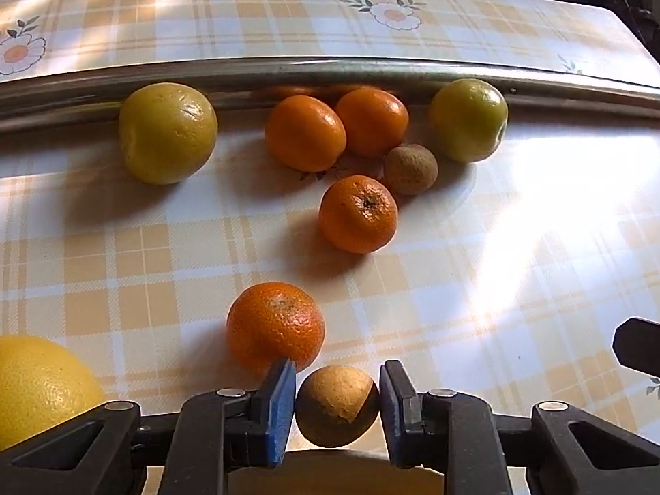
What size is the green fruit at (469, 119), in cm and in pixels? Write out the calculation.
Real size ≈ 4.5 cm
Edge pixels: (453, 81), (486, 157)
Size in the image = √((486 - 453)² + (157 - 81)²) = 83 px
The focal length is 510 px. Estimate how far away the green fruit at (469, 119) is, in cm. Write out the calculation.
Depth = focal length · real size / size in the image = 510 · 4.5 / 83 = 27.7 cm
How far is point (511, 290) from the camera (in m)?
0.252
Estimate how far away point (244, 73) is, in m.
0.247
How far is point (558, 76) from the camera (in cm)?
31.7
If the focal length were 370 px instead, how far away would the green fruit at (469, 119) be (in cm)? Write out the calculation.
Depth = focal length · real size / size in the image = 370 · 4.5 / 83 = 20.1 cm
